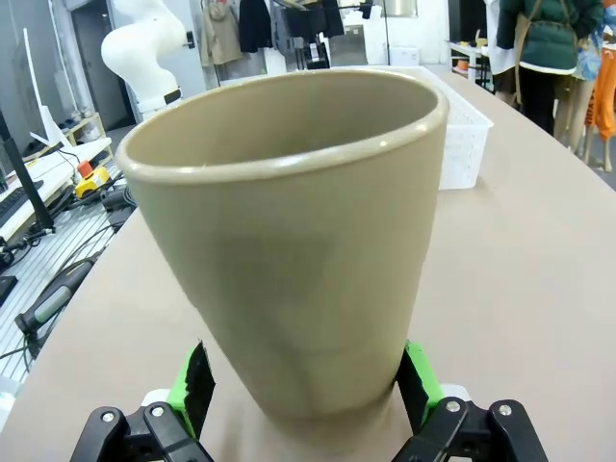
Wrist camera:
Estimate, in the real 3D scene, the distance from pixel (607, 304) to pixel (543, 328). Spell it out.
seventy-one millimetres
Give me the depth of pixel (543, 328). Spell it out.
one hundred ninety-three millimetres
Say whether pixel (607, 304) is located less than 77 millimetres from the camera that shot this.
no
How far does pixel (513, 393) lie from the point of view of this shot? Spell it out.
one hundred sixty-four millimetres
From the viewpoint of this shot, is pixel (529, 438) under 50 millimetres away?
no
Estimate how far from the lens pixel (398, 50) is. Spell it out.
three thousand three hundred seventeen millimetres
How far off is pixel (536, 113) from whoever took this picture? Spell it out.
one thousand five hundred three millimetres
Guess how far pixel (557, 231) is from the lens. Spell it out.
two hundred sixty-six millimetres
